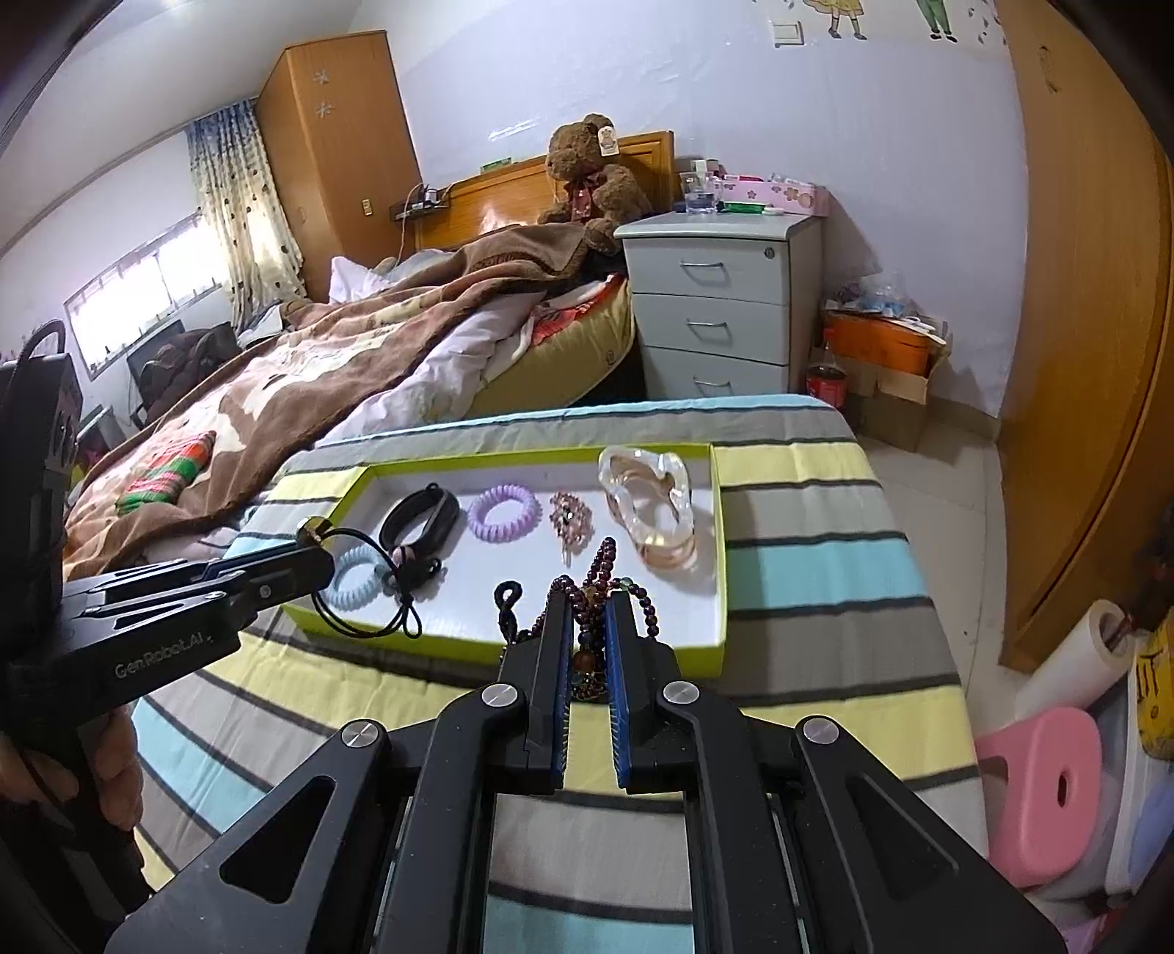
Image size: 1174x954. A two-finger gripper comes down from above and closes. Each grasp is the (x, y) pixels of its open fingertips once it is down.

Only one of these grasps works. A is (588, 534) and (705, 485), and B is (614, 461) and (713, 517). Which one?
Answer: A

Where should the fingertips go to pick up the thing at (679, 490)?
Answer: [[598, 528], [698, 491]]

